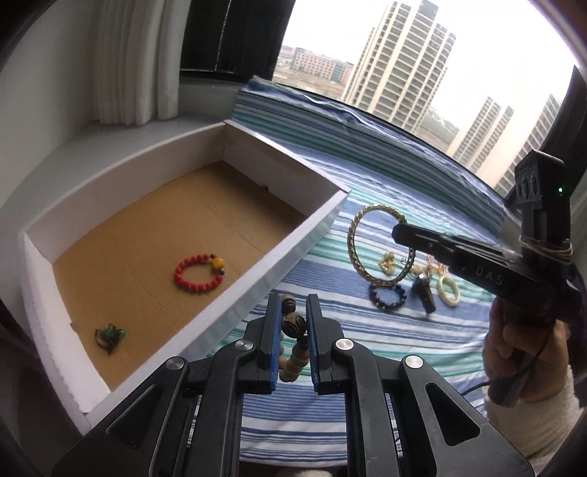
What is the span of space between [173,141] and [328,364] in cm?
43.2

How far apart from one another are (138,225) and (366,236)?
0.450 m

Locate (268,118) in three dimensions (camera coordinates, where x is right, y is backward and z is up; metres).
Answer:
(-0.070, -0.616, 0.381)

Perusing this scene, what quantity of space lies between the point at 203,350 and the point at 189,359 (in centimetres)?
2.3

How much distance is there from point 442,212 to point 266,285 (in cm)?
68.0

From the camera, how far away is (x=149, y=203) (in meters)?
0.367

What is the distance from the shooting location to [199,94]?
1.926ft

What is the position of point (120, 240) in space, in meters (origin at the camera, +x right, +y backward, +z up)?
(-0.289, -0.304, 0.005)

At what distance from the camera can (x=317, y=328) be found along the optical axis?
0.089 metres

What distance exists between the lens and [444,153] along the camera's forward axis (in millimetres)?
762

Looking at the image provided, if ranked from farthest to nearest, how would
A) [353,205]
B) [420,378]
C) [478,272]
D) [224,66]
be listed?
[224,66]
[353,205]
[478,272]
[420,378]

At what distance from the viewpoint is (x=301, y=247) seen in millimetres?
316

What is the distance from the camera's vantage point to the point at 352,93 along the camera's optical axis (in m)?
0.681

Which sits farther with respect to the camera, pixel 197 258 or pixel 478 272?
pixel 197 258

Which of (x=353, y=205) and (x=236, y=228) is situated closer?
(x=236, y=228)

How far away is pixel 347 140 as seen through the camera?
0.637 m

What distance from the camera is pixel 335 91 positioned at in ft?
2.248
